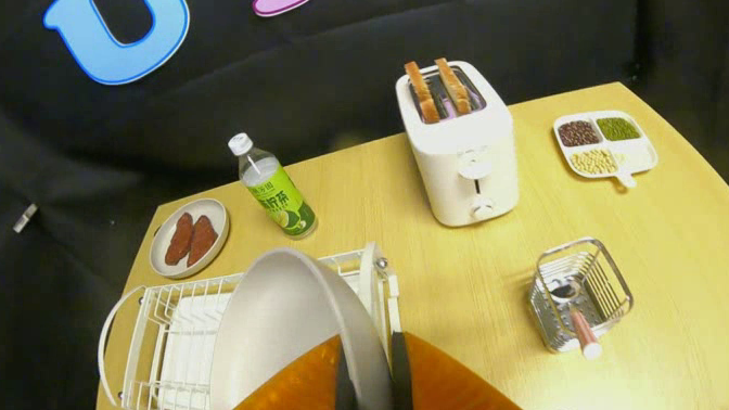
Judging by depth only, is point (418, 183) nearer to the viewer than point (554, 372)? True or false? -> false
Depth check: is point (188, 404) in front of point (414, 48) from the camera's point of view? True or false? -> true
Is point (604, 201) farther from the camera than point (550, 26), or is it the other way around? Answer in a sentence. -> In this photo, of point (604, 201) and point (550, 26), the more distant one is point (550, 26).
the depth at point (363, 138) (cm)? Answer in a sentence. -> Seen from the camera, point (363, 138) lies at a depth of 72.9 centimetres.
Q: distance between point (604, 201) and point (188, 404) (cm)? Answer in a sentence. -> The direct distance between point (604, 201) and point (188, 404) works out to 64.6 centimetres.
